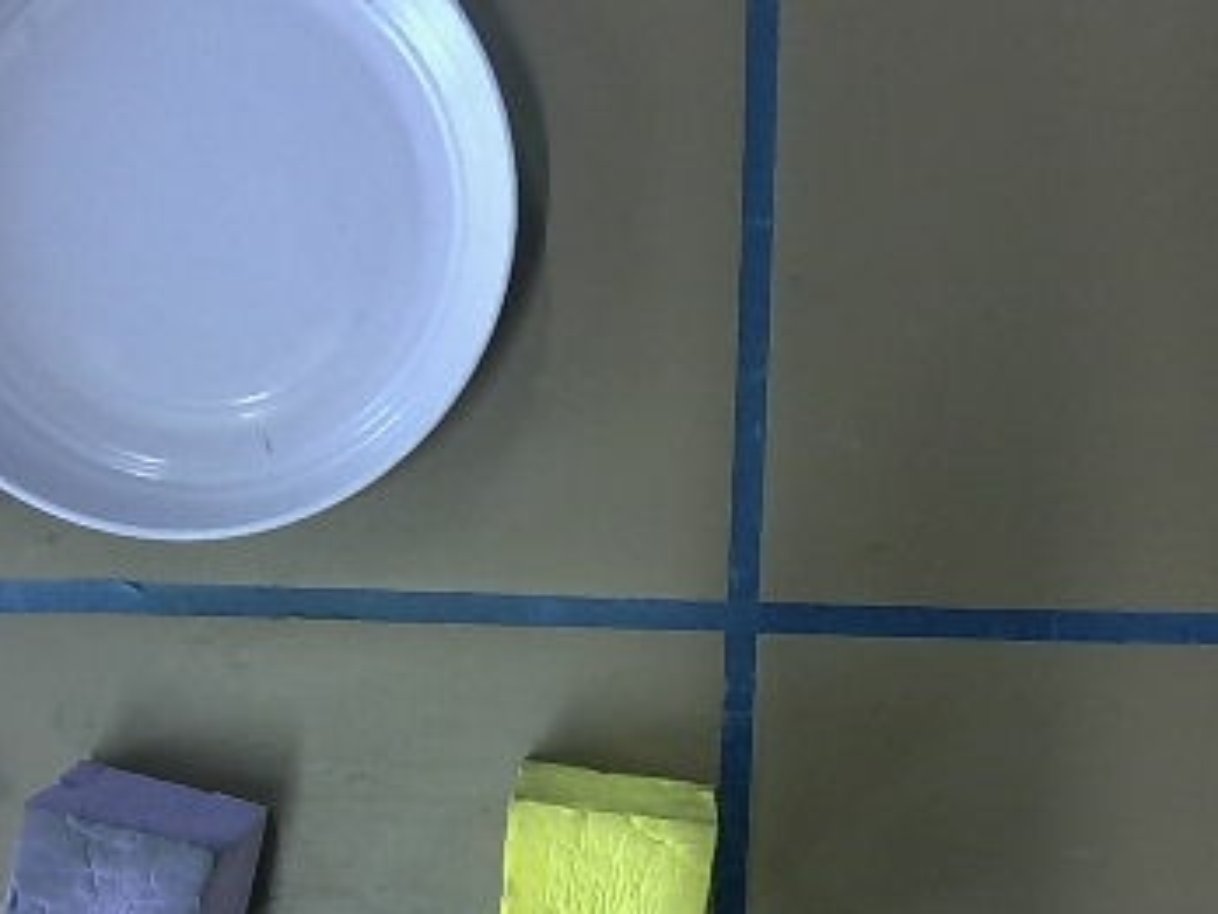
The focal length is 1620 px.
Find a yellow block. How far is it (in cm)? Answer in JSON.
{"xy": [610, 852], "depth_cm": 45.7}
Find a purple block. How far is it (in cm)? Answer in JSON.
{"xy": [134, 870], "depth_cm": 45.5}
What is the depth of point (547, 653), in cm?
50.9
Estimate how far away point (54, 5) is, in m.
0.482
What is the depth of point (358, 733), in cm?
51.1
